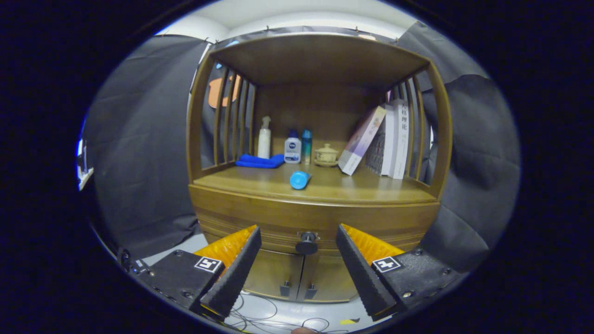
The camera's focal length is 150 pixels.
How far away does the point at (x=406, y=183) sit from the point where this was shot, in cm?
Depth: 33.7 centimeters.
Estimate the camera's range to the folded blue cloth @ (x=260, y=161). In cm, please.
45.7 centimeters from the camera.
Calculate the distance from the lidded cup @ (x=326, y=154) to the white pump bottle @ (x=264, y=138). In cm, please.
24.3 centimeters or so.
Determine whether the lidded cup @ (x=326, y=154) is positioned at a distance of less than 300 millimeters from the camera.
No.
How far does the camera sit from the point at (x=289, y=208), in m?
The point at (x=289, y=208) sits about 0.242 meters away.
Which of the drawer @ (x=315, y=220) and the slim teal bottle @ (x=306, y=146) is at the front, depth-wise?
The drawer is in front.
